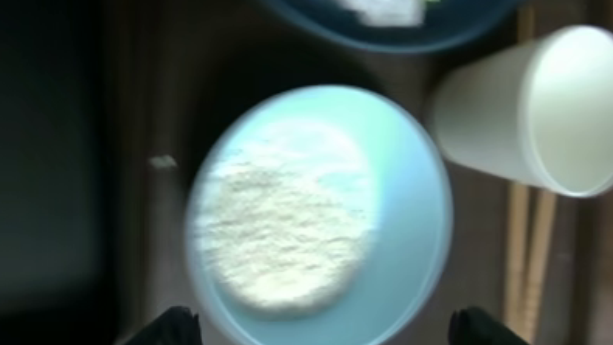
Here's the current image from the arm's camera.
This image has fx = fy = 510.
Prompt: camera to pixel [253, 317] distance pls
Give it in cm.
Response: 22.9

Prompt: how far between pixel [494, 114] and pixel [253, 317]
Give it in cm.
Response: 14.2

Prompt: What's the range from the camera to pixel [494, 114] in cm?
Response: 22.6

Prompt: quick q: pixel [388, 5] under 10cm from the cam?
Response: no

Prompt: Okay, how far behind pixel [6, 34] does pixel [306, 258] sit in cm?
Response: 4.2

Prompt: How far back from the lens is pixel [208, 123] in cm?
Response: 24.3

Prompt: Is pixel [213, 27] at less than 50cm from the camera?
Response: yes

